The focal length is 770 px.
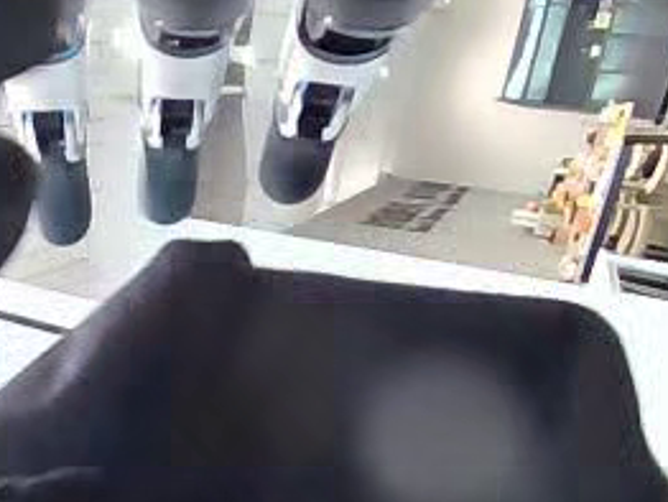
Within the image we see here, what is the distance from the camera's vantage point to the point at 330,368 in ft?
0.400

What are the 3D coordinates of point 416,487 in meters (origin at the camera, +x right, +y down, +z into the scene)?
(0.011, 0.034, 0.113)

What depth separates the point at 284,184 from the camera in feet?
0.644

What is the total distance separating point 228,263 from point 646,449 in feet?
0.224

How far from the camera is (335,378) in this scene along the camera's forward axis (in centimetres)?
12.1

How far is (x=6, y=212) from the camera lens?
59mm

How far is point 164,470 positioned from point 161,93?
3.62 inches

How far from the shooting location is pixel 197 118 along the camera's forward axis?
0.180 metres

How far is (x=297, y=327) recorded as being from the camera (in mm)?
125

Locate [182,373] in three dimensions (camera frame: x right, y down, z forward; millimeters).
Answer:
(-23, 19, 118)

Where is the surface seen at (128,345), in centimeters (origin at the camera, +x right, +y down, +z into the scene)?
(-3.2, 1.5, 11.9)

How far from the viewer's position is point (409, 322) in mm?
128

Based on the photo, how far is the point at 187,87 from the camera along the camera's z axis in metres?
0.166

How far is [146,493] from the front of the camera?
0.346 ft
